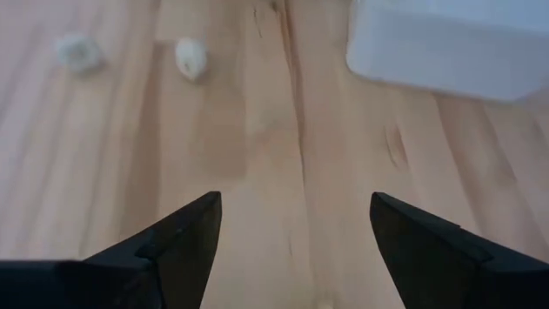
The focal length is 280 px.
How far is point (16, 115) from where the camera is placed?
0.239 m

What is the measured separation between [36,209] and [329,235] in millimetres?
215

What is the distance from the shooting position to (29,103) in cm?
24.5

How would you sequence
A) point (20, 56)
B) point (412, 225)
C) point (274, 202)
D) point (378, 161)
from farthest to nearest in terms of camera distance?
point (20, 56), point (378, 161), point (274, 202), point (412, 225)

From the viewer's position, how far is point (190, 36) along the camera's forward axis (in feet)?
0.949

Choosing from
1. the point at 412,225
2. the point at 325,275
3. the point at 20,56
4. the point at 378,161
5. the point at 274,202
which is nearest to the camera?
the point at 412,225

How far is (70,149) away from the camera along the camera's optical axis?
0.745 feet

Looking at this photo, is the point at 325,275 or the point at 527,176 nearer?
the point at 325,275

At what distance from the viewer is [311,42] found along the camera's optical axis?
29.4 cm

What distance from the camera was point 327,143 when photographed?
9.49 inches

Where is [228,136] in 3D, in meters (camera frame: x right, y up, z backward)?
(-0.039, 0.015, -0.239)

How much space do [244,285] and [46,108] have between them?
0.226 metres

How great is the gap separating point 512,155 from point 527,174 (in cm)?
1.9

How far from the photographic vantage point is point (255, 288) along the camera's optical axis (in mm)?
188

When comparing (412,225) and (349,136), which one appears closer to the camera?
(412,225)

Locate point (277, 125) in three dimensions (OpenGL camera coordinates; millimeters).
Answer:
(3, 25, -246)

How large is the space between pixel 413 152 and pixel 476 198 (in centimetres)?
5.9

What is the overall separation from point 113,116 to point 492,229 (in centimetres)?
32.2

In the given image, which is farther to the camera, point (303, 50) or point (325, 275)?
point (303, 50)

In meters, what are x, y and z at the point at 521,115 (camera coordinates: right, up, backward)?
(0.236, 0.037, -0.266)

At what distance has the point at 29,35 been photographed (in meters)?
0.280

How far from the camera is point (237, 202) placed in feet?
0.702

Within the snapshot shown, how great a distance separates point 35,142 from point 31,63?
3.52 inches
